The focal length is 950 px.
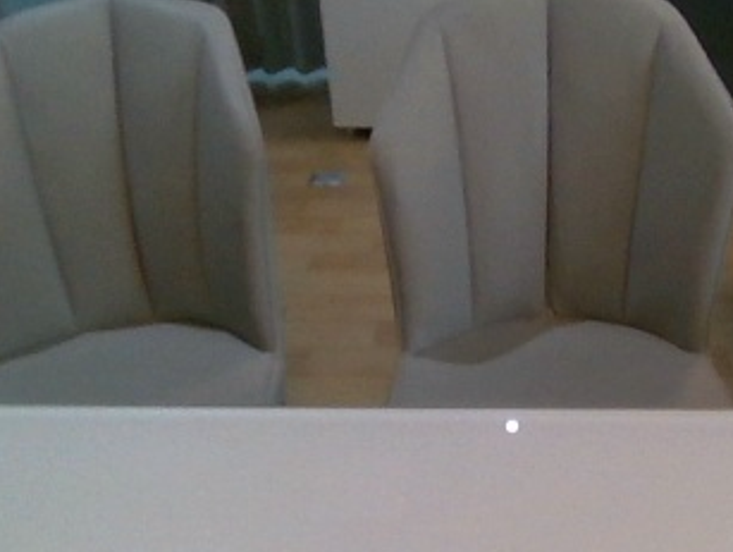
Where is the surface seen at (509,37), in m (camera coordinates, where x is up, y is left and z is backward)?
(0.287, -0.176, -1.180)

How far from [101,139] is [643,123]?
2.265 ft

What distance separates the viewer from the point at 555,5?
3.848 feet

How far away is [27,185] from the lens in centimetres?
131.1

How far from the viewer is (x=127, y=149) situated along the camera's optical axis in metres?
1.304

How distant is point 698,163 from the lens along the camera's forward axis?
3.728 feet

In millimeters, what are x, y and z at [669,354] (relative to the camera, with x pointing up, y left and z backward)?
(-107, -418, -1274)

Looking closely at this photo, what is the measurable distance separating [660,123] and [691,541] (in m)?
0.676

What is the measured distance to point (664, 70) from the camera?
1136mm

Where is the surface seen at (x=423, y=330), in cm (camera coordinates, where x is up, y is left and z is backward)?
(-7.7, -8.1, -132.7)

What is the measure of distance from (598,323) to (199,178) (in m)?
0.585

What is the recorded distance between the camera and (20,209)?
51.80 inches

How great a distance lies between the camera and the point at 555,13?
1.174 meters

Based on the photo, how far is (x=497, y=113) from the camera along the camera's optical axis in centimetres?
120.4

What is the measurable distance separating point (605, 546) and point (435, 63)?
727 mm

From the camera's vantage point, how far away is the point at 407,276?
127.3cm
